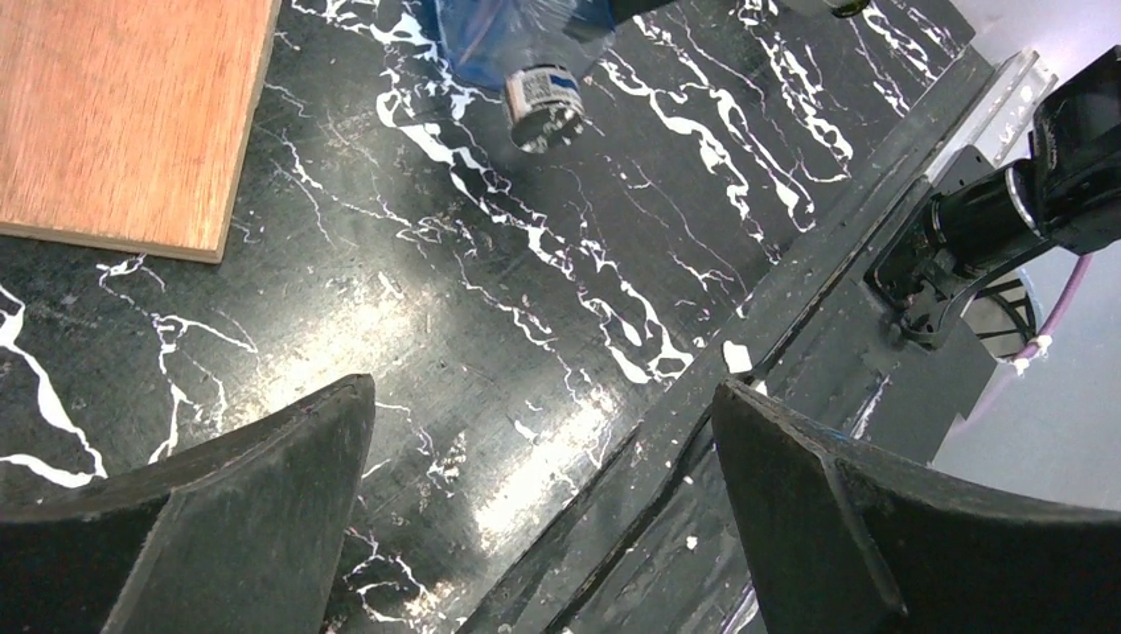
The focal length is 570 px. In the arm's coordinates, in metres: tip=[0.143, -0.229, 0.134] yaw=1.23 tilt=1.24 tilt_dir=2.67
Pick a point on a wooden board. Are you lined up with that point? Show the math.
Wooden board: pixel (130, 73)
Spot straight below the gripper: (447, 446)
Gap right in the image ~ -0.148 m
Gap up in the image ~ 0.149 m
Image right, in the arm's axes = (cos(yaw), sin(yaw)) = (cos(1.23), sin(1.23)) = (0.334, 0.942)
Image up, in the arm's axes = (-sin(yaw), cos(yaw)) = (-0.942, 0.334)
Move = gap right * image right + gap up * image up = -0.148 * (0.334, 0.942) + 0.149 * (-0.942, 0.334) = (-0.190, -0.090) m
New position = tip + move = (0.143, -0.229) + (-0.190, -0.090) = (-0.047, -0.319) m
Distance to move = sqrt((-0.190)**2 + (-0.090)**2) = 0.210 m
Lined up (within 0.02 m)? 0.210 >= 0.02, so no
